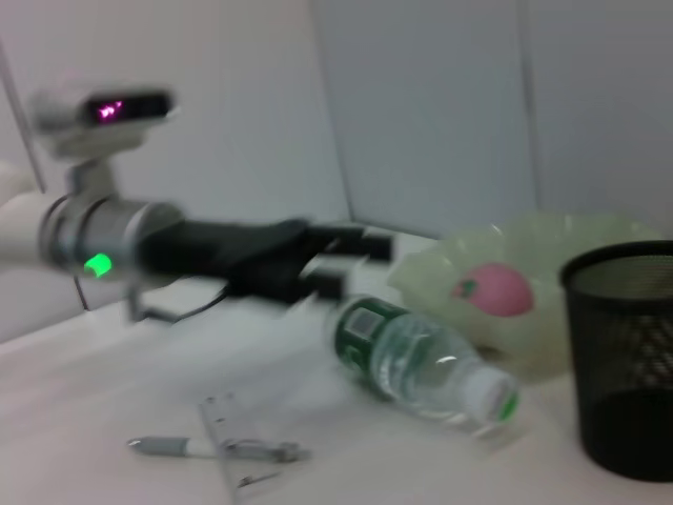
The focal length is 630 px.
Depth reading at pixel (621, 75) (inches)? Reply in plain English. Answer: Somewhere near 20.3 inches.
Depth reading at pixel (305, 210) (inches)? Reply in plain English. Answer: Somewhere near 37.8 inches.
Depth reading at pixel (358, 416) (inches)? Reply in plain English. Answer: Somewhere near 18.0 inches.
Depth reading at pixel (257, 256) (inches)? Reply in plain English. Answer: Somewhere near 15.3 inches.
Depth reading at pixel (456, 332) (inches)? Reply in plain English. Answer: Somewhere near 17.0 inches.
